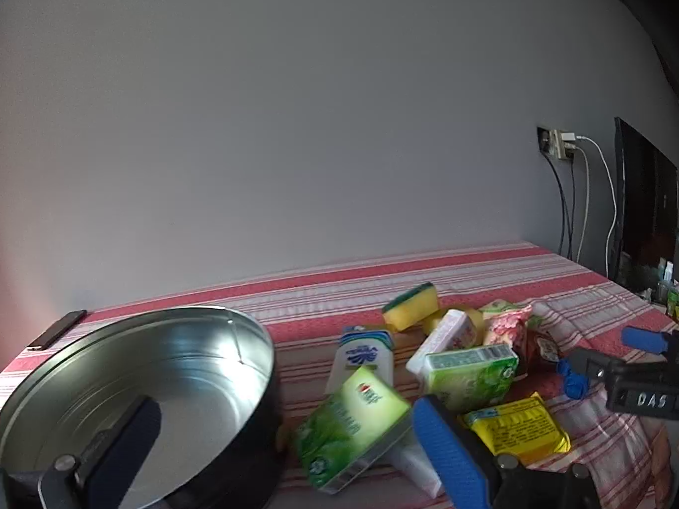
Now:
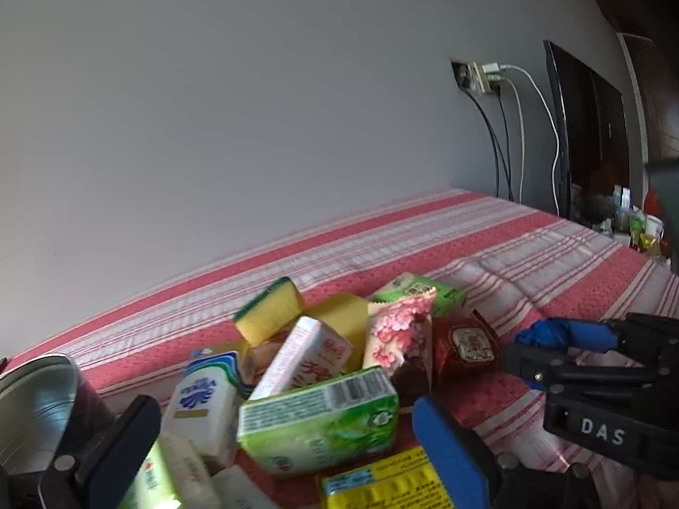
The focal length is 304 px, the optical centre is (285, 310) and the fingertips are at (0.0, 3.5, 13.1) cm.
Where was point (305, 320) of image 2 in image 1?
[453, 311]
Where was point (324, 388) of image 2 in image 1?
[476, 350]
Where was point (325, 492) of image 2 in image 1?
[469, 421]
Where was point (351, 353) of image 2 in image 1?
[476, 340]
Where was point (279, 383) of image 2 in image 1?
[438, 349]
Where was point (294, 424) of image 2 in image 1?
[464, 367]
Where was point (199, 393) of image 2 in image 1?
[364, 354]
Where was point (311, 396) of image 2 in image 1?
[470, 353]
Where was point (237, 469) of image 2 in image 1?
[421, 398]
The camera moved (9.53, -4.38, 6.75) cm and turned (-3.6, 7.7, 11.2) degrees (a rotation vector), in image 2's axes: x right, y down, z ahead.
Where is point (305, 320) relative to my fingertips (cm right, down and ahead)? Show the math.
In image 1: (453, 311)
Lens distortion: too large to triangulate
Depth by eye ≈ 17.6 cm
Right of the camera = (x − centre x) × depth ÷ focal length = (305 − 285) × 17.6 ÷ 304 = 1.2 cm
Down from the camera = (y − centre y) × depth ÷ focal length = (320 − 310) × 17.6 ÷ 304 = 0.6 cm
From the fingertips = (right, down, depth) − fingertips = (1.2, 0.6, 17.6) − (0.0, 3.5, 13.1) = (1.2, -2.9, 4.5) cm
If I closed now, would that point be between the fingertips? no
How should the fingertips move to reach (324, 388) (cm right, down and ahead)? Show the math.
In image 1: (476, 350)
Lens distortion: too large to triangulate
Depth by eye ≈ 13.6 cm
Right of the camera = (x − centre x) × depth ÷ focal length = (324 − 285) × 13.6 ÷ 304 = 1.7 cm
Down from the camera = (y − centre y) × depth ÷ focal length = (388 − 310) × 13.6 ÷ 304 = 3.5 cm
From the fingertips = (right, down, depth) − fingertips = (1.7, 3.5, 13.6) − (0.0, 3.5, 13.1) = (1.7, 0.0, 0.5) cm
If I closed now, would that point be between the fingertips? yes
